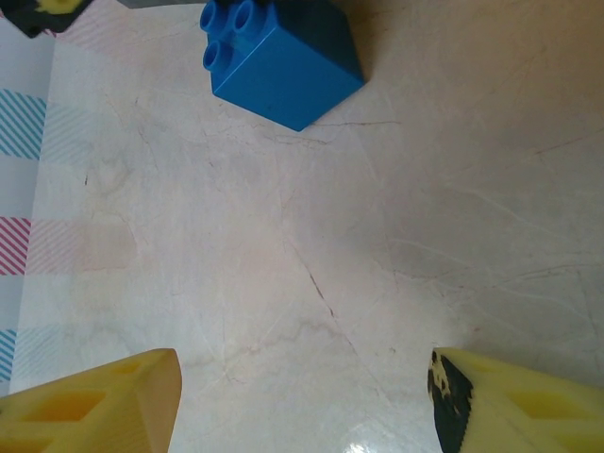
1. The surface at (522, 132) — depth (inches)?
3.5 inches.
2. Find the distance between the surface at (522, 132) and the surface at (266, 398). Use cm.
12.7 centimetres.
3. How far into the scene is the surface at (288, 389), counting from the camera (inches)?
5.5 inches.
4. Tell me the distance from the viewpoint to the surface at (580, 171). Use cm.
8.1 centimetres.
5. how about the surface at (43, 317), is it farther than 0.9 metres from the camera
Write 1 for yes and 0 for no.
0
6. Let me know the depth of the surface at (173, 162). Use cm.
21.7 centimetres.
